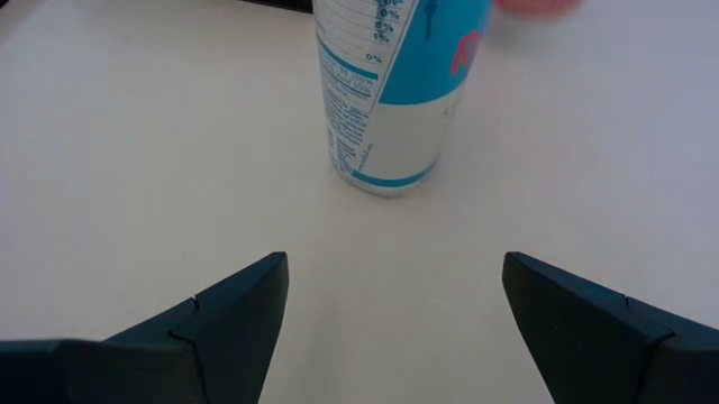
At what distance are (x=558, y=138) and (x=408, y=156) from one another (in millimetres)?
96

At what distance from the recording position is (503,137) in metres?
0.189

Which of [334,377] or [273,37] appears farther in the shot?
[273,37]

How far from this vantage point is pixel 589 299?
7.3 cm

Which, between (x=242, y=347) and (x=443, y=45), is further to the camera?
(x=443, y=45)

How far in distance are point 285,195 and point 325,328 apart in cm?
6.3

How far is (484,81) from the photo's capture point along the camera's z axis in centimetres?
20.6

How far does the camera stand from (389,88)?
4.45 inches

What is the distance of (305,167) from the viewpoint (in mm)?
178

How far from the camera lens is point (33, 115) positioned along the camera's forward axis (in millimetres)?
192

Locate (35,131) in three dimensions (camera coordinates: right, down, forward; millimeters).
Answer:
(-170, -38, 187)

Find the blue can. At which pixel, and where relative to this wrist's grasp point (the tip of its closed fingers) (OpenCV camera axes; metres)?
[388, 101], offset (-0.002, -0.053, 0.009)

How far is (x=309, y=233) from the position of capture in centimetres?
16.3

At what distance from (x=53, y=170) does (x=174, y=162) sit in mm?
59

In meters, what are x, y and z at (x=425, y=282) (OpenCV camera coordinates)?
(0.026, 0.032, 0.154)

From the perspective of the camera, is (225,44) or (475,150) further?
(225,44)

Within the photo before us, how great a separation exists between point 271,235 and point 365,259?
0.143 ft

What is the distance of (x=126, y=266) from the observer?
6.06 inches
